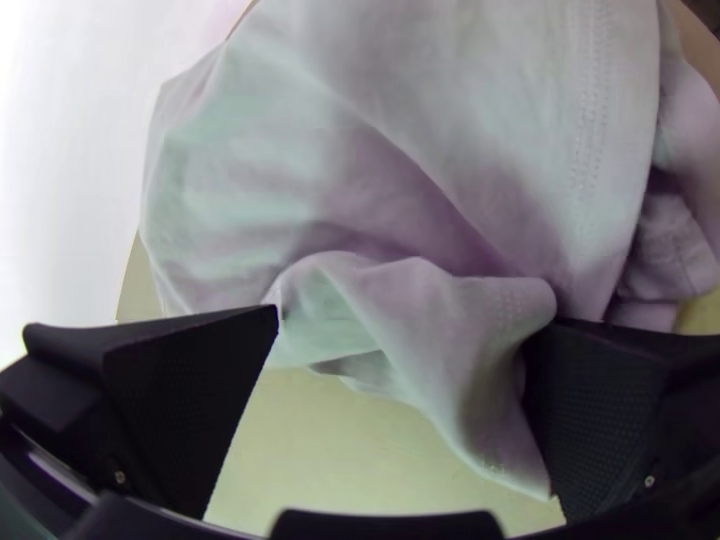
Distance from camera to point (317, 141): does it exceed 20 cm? No.
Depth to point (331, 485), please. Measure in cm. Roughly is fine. 21
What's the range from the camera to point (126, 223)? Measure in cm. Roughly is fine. 34
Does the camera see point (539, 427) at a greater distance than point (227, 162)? No.
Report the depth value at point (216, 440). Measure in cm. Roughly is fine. 7
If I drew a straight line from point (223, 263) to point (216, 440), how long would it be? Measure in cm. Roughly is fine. 10
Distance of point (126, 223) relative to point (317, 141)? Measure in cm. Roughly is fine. 34
